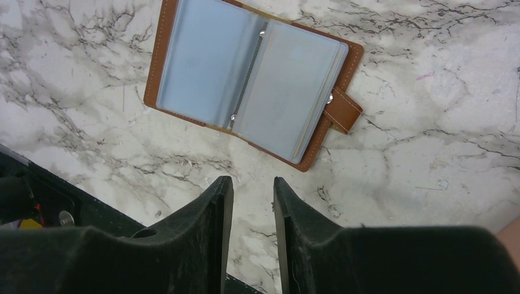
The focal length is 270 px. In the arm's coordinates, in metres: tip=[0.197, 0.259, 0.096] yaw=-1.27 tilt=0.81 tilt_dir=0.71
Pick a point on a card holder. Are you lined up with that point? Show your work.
Card holder: at (249, 70)
Going straight down, the gripper lands at: (289, 160)
Error right in the picture: about -0.033 m
Error up in the picture: about 0.072 m
Picture right, in the arm's axes = (cos(yaw), sin(yaw)) = (cos(-1.27), sin(-1.27)) = (0.296, -0.955)
Picture up, in the arm's axes = (-sin(yaw), cos(yaw)) = (0.955, 0.296)
Move = error right * picture right + error up * picture up = -0.033 * (0.296, -0.955) + 0.072 * (0.955, 0.296) = (0.059, 0.053) m
Target = tip + move = (0.197, 0.259) + (0.059, 0.053) = (0.256, 0.312) m
Length of the move = sqrt(0.059^2 + 0.053^2) = 0.079 m
Lined up (within 0.02 m)? 0.079 >= 0.02, so no
